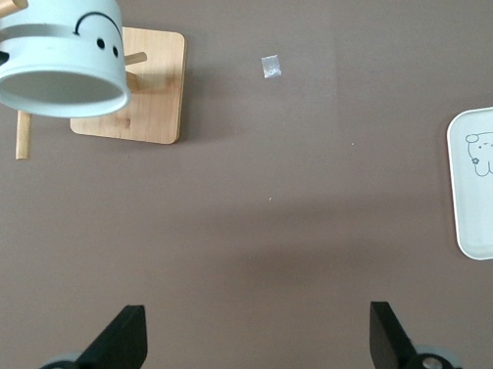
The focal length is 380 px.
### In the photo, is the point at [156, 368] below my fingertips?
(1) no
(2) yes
2

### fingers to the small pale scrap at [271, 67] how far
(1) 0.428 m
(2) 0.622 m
1

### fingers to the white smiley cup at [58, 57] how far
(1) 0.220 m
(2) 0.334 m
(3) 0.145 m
1

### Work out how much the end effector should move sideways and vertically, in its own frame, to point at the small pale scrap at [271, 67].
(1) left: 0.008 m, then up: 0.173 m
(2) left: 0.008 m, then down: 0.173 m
1

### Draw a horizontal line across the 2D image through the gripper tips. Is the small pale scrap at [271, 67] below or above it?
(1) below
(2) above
2

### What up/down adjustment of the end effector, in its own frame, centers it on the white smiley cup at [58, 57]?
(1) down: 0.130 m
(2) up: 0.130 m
2

